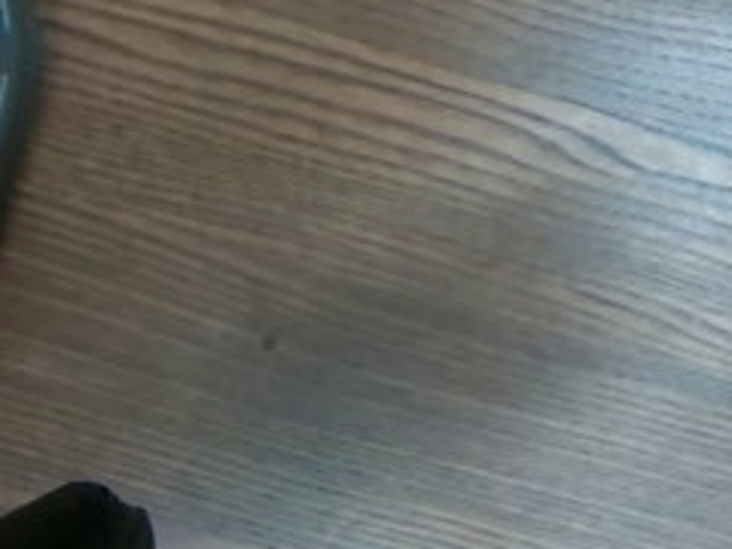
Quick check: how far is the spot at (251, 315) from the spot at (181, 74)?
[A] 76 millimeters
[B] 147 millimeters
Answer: A
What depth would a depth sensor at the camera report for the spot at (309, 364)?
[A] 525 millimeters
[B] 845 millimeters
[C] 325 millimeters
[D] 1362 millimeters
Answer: C
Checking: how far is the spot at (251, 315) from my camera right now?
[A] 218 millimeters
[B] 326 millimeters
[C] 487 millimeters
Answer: B
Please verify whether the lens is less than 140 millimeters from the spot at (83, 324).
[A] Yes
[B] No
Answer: B
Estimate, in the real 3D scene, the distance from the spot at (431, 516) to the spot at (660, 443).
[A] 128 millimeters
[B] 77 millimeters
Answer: B
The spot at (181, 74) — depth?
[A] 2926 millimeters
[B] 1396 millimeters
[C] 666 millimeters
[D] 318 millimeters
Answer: D
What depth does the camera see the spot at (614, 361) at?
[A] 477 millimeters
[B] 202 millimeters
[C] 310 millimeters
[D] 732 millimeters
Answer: C
